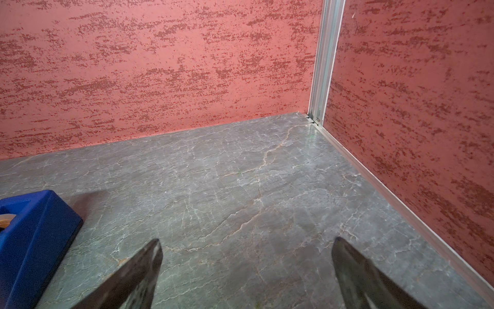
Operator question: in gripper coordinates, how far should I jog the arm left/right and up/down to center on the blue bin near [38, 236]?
Left 235 millimetres / down 80 millimetres.
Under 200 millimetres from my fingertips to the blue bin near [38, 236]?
No.
